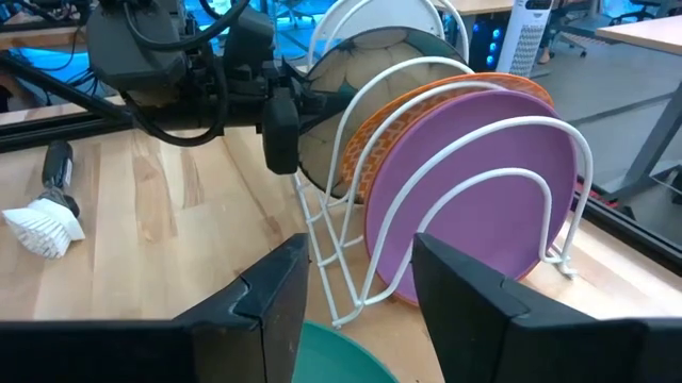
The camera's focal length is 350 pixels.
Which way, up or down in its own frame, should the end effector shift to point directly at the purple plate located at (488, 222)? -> Down
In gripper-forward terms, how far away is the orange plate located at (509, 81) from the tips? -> 19 cm
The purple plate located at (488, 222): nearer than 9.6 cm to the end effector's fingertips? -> No
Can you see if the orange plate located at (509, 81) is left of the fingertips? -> No
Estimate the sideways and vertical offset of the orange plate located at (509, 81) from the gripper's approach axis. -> 12 cm to the right and 4 cm up
